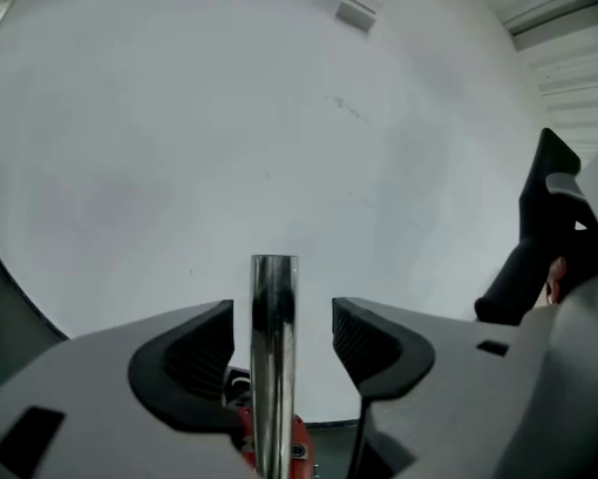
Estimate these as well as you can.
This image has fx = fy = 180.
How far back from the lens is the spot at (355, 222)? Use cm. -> 35.2 centimetres.
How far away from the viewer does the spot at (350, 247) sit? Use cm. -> 36.5 centimetres.
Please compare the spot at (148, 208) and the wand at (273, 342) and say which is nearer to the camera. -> The wand at (273, 342).
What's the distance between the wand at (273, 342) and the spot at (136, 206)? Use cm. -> 36.1 centimetres.
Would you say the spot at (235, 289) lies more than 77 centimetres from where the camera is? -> No.
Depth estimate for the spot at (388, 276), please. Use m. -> 0.410 metres.
